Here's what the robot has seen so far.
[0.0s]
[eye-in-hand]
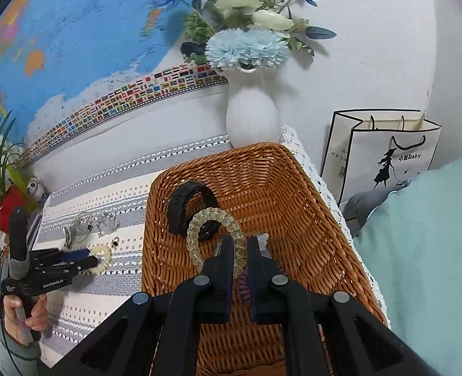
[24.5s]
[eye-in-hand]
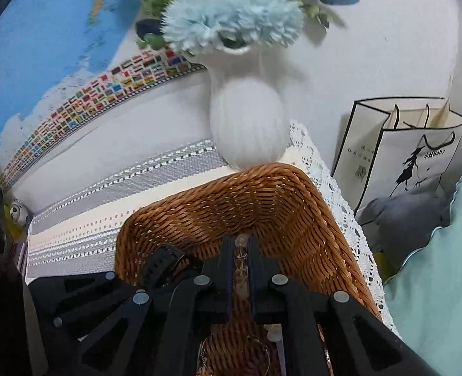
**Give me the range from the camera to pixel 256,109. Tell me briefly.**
Somewhere near 17.8cm.

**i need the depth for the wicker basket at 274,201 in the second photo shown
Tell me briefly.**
That's 19.1cm.

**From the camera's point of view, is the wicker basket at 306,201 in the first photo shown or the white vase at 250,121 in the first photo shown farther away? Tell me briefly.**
My answer is the white vase.

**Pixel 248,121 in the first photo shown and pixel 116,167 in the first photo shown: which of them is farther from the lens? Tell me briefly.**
I'd go with pixel 116,167 in the first photo shown.

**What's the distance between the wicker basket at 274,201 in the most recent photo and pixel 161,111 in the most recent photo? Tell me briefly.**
Straight line: 21.5cm.

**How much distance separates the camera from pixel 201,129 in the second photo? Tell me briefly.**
Approximately 30.9cm.

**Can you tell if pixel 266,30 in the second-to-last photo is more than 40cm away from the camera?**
no

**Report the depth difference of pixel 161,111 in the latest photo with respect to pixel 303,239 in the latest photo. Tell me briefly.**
Pixel 161,111 in the latest photo is farther by 11.6cm.

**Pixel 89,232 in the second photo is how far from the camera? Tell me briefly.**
I'd say 27.6cm.

